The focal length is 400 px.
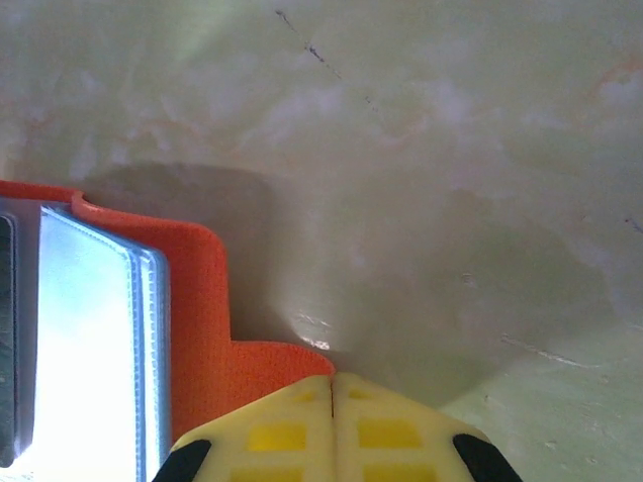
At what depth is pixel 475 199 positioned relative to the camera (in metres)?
0.087

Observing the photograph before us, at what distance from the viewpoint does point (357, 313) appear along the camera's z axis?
9.9 centimetres

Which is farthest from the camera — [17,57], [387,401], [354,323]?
[17,57]

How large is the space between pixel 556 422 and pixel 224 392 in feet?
0.253

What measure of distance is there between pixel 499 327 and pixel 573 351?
0.61 inches

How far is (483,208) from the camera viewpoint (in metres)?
0.087

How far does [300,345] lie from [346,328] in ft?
0.045

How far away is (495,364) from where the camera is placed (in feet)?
0.293

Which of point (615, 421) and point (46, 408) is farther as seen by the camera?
point (46, 408)

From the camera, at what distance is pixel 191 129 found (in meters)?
0.108

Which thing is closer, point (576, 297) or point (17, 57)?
point (576, 297)

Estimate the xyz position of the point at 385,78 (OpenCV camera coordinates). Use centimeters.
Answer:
(1.5, -3.8, 9.0)

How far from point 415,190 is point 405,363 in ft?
0.138

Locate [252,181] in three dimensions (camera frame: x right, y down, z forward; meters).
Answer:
(-0.018, -0.016, 0.104)

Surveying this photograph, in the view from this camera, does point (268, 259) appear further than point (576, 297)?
Yes

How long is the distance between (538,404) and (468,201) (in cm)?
4.8

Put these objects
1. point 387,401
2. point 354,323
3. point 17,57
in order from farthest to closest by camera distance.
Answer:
point 17,57, point 354,323, point 387,401

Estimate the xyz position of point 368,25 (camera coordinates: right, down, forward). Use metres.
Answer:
(0.011, -0.050, 0.090)

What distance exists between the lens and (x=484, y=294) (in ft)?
0.290

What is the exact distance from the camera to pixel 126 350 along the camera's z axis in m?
0.088

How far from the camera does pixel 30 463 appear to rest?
123 mm

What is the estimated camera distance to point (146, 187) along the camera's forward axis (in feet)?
0.378
